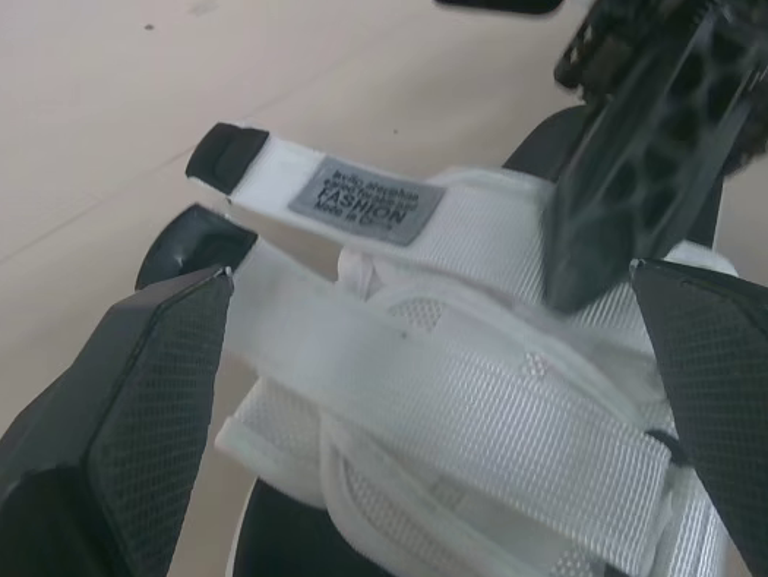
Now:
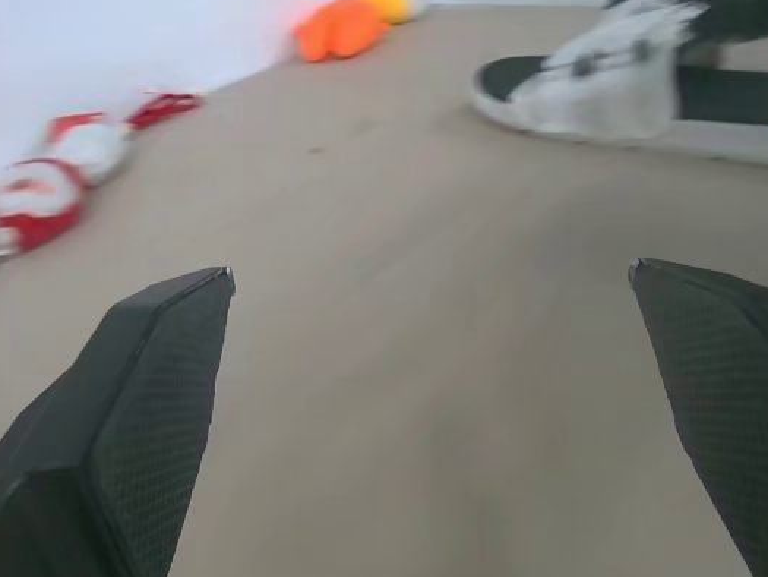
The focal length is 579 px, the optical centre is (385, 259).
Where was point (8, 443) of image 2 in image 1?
on the gripper
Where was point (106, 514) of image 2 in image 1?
on the gripper
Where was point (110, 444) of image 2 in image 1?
on the gripper
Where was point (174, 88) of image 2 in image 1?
out of view
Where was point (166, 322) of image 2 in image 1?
on the gripper
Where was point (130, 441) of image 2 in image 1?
on the gripper
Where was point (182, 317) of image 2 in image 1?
on the gripper
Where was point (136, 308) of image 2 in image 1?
on the gripper
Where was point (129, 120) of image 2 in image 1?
out of view
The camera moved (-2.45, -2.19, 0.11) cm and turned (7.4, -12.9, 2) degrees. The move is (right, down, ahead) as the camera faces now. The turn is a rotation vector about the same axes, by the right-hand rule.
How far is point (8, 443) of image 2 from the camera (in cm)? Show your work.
In image 1: it moves with the camera, so can't triangulate
Depth ~ 5.9 cm
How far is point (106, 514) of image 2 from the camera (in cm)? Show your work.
In image 1: it moves with the camera, so can't triangulate
Depth ~ 5.9 cm
